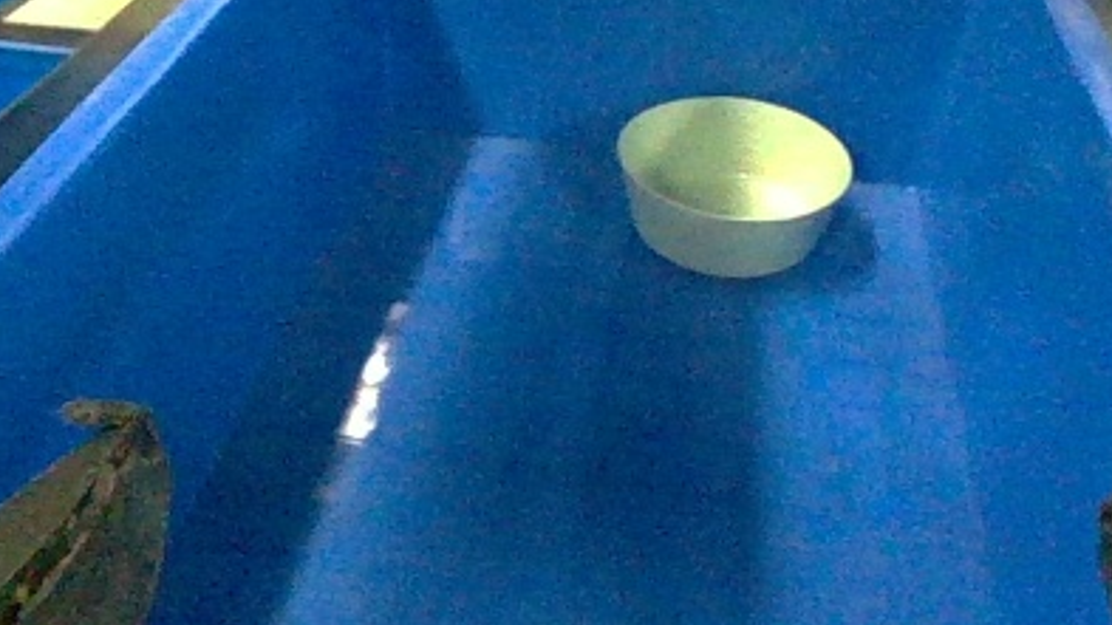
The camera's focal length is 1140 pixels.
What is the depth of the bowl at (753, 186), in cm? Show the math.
Physical size ~ 11.5 cm
Edge pixels: (626, 186), (847, 186)
Size in pixels = 847 - 626 = 221 px
Depth = focal length * physical size / size in pixels = 1140 * 11.5 / 221 = 59.3 cm
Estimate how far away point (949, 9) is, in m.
0.59
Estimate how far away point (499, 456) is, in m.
0.48
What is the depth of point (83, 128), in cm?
35.3
